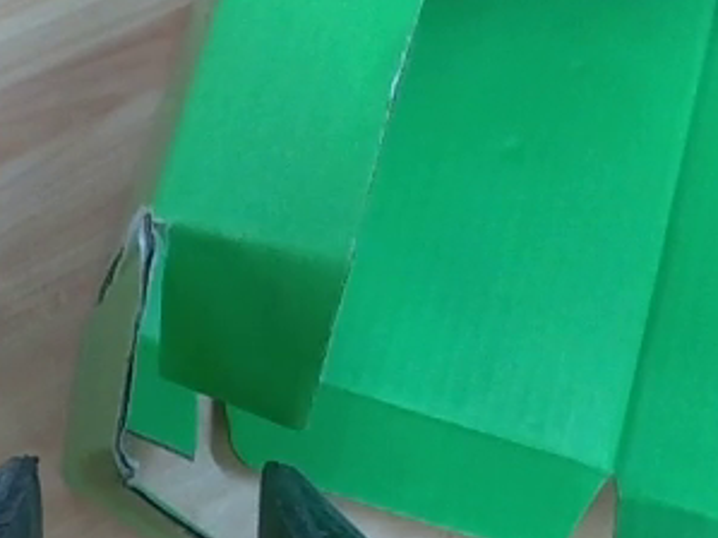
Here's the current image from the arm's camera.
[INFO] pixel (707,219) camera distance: 21.7 cm.
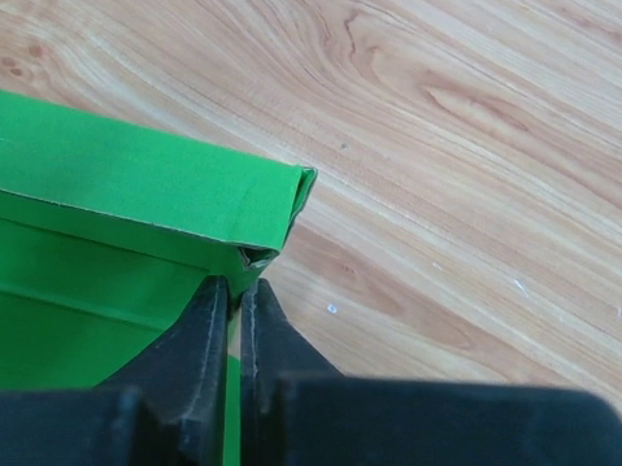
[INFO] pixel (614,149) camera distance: 25.9 cm.
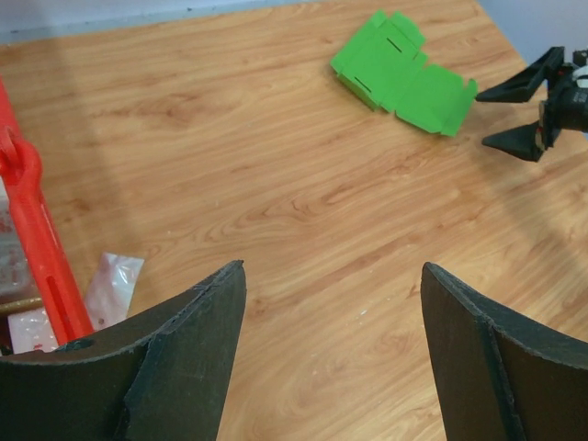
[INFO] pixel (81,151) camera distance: 48.3 cm.
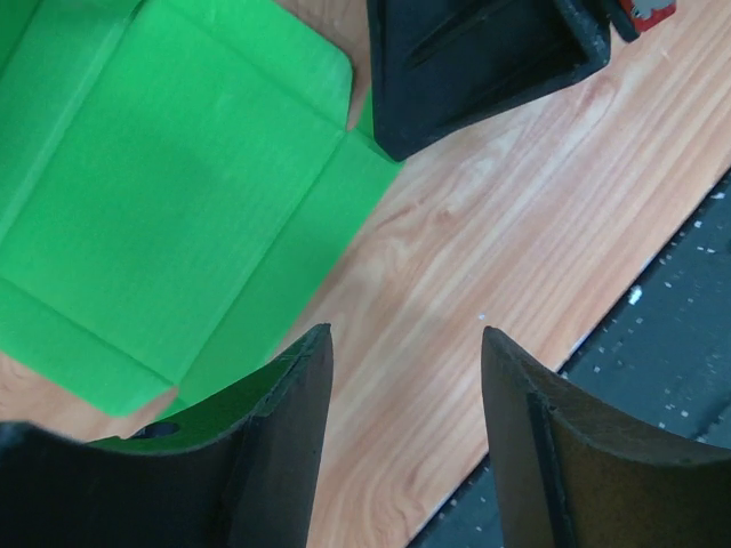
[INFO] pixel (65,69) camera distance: 17.9 cm.
